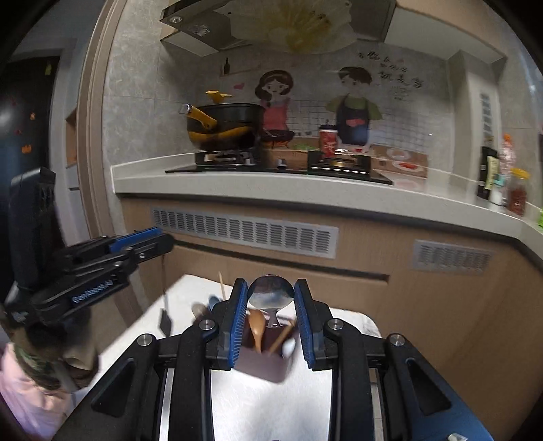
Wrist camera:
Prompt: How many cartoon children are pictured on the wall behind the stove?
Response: There are two cartoon children on the wall.

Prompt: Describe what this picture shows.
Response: A kitchen with a stove on a curved counter, seen past a gripper's black and blue jaws, with a holder full of utensils on a white surface below.

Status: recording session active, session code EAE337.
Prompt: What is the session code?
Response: EAE337

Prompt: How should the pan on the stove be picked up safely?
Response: Check that it isn't hot, then hold it firmly by its handle and keep it level.

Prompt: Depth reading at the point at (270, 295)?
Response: Approximately 0.122 meters

